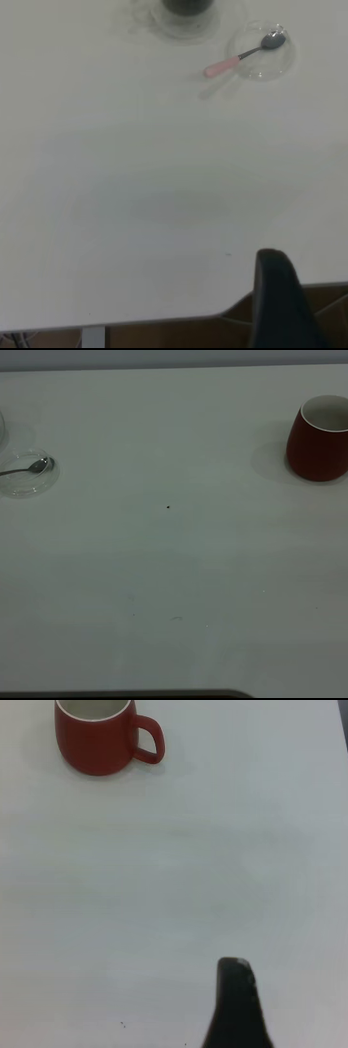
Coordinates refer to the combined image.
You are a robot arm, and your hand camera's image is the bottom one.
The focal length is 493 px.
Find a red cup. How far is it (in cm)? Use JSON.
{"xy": [97, 723], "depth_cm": 50.8}
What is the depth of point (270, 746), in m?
0.620
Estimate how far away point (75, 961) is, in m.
0.479
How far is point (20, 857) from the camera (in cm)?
53.2
